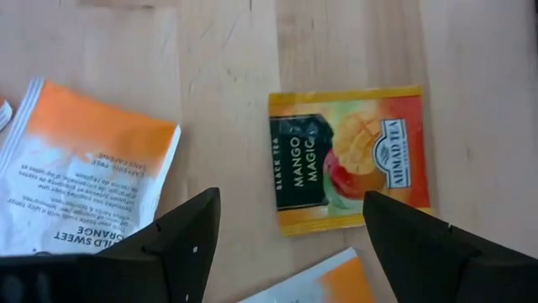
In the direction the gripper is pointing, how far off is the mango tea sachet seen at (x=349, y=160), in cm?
2.6 centimeters
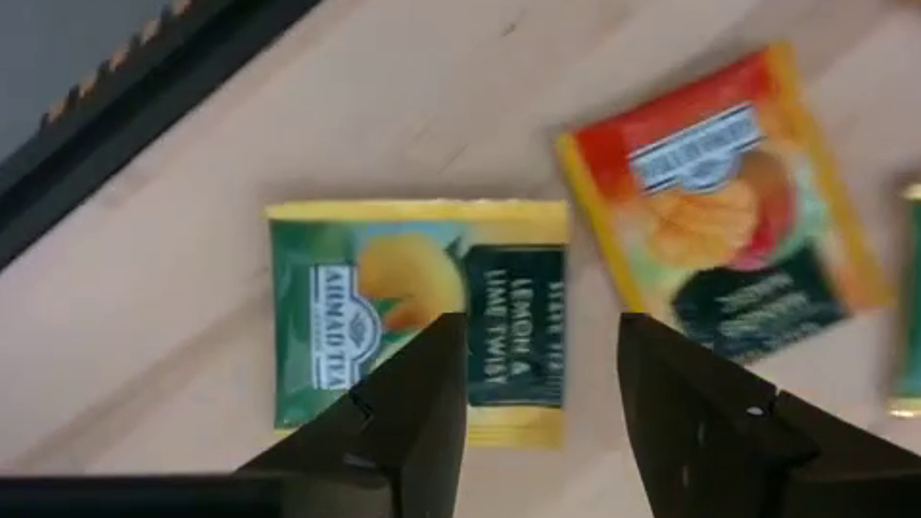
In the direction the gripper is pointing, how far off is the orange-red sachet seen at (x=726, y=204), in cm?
5.9 centimeters
